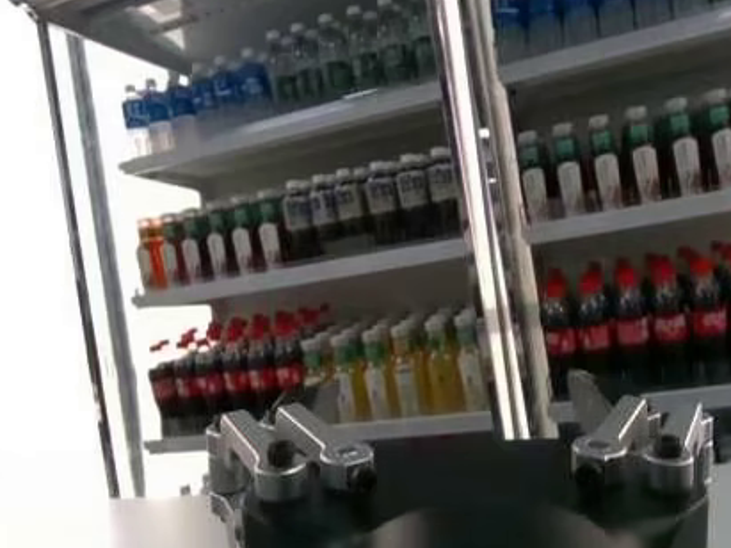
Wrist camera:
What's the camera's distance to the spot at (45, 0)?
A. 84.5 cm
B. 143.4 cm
B. 143.4 cm
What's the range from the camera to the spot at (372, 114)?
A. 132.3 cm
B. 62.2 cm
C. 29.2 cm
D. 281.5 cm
A. 132.3 cm
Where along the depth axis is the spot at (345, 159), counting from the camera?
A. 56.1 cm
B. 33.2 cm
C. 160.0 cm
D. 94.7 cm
C. 160.0 cm
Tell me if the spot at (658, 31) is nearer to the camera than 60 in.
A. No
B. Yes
B. Yes
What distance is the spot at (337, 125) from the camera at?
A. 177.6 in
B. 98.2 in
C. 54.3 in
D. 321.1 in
C. 54.3 in
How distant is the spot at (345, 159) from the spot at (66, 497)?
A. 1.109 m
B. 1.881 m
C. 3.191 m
B. 1.881 m
